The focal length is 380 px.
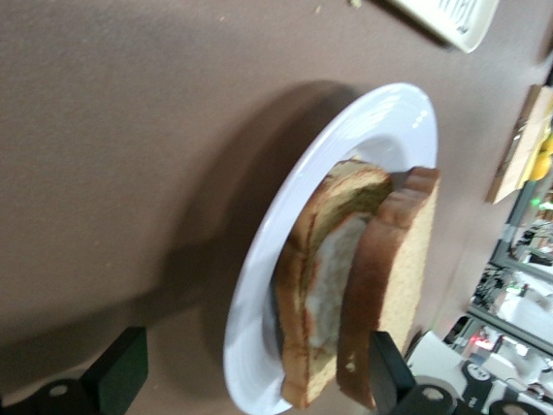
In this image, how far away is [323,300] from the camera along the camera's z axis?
21.1 cm

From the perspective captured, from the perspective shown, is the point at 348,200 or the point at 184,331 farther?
the point at 348,200

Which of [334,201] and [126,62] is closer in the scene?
[126,62]

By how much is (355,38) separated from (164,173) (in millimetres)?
136

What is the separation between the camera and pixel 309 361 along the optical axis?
22.1cm

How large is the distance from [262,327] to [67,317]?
0.10 m

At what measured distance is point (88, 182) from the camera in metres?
0.13

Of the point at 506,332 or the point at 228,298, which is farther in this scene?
the point at 506,332

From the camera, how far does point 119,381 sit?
0.13 metres

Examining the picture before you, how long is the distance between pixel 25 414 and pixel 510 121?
75.7 cm

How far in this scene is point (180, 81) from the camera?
0.14 metres

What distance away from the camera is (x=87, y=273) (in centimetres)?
13.9

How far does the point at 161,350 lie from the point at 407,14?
0.24 meters

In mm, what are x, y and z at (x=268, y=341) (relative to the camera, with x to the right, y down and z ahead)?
(-5, 76, 211)

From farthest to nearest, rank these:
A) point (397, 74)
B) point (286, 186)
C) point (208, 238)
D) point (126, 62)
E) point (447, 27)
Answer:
point (447, 27)
point (397, 74)
point (208, 238)
point (286, 186)
point (126, 62)

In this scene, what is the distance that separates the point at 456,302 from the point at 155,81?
41.93 inches

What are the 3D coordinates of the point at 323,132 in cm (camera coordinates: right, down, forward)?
(2.0, -3.2, 15.9)

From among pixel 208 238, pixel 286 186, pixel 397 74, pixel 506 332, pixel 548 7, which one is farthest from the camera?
pixel 506 332

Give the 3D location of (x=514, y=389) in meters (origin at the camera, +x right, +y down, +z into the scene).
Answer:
(0.423, 0.323, 0.654)

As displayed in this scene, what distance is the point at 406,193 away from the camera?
21.6cm

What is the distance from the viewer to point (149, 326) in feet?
0.57

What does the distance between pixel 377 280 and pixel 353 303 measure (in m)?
0.02

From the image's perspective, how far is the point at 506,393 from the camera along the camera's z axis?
2.103 feet
